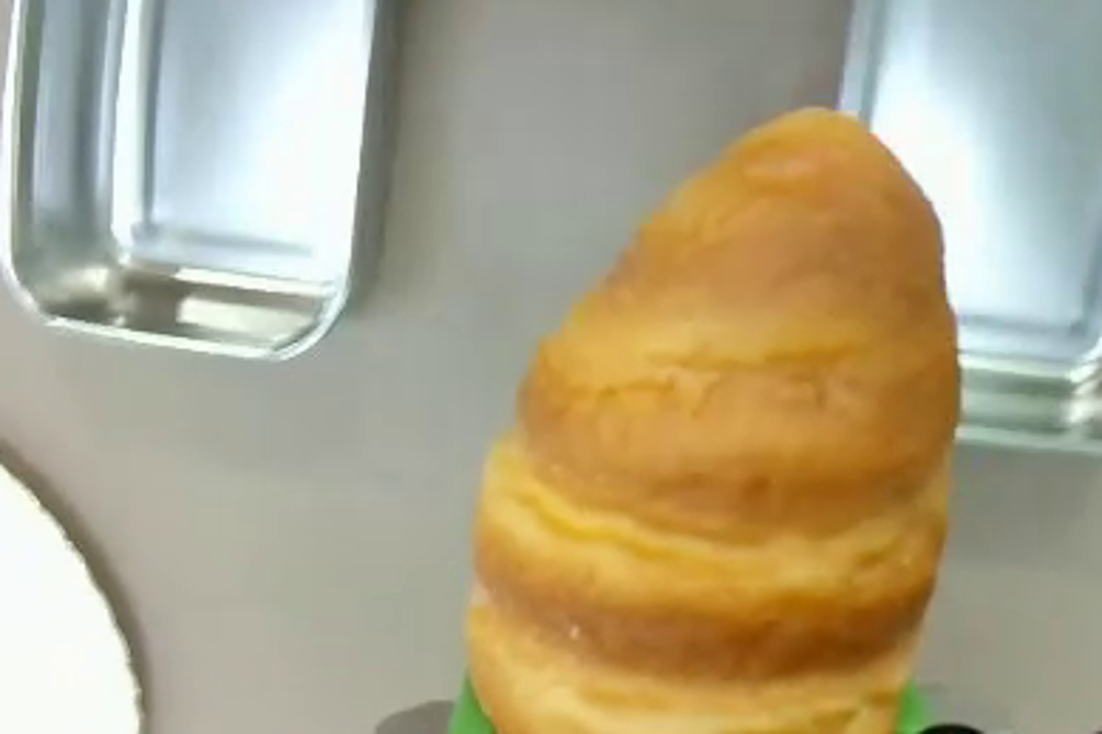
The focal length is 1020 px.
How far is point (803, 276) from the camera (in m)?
0.10
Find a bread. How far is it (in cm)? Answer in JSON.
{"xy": [715, 494], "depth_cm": 10.1}
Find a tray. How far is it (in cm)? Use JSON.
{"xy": [196, 18], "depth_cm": 32.8}
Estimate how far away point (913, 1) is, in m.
0.31
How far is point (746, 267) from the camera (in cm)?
10.2
